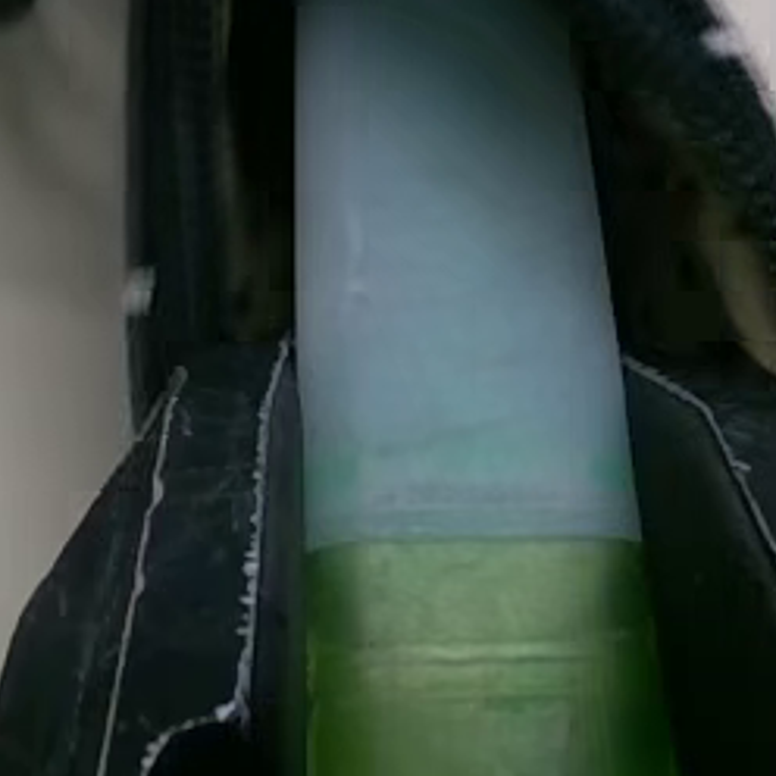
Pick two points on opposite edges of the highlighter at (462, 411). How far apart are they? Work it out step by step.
Real size ≈ 2.3 cm
Opposite edges: (301, 415), (624, 408)
Apparent size = √((624 - 301)² + (415 - 408)²) = 323 px
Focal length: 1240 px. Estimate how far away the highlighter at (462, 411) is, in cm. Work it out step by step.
Distance = focal length · real size / apparent size = 1240 · 2.3 / 323 = 8.8 cm
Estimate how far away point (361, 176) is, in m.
0.092
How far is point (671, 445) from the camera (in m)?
0.082
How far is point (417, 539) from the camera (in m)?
0.081
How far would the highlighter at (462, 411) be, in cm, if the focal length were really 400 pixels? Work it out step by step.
Distance = focal length · real size / apparent size = 400 · 2.3 / 323 = 2.8 cm
